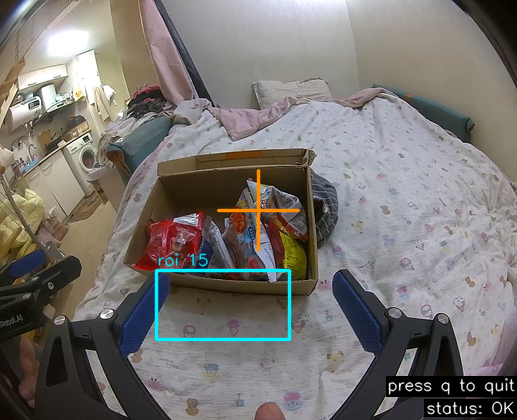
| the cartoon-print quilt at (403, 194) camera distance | 36.6 cm |
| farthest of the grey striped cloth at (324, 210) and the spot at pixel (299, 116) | The spot at pixel (299, 116) |
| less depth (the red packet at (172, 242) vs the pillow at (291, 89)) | The red packet |
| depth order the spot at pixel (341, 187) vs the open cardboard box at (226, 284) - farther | The spot at pixel (341, 187) |
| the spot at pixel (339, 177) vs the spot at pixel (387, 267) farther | The spot at pixel (339, 177) |
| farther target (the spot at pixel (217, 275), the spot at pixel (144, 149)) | The spot at pixel (144, 149) |
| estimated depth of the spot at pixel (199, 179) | 35.2 cm |
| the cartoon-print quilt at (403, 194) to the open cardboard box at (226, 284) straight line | 43.5 cm |
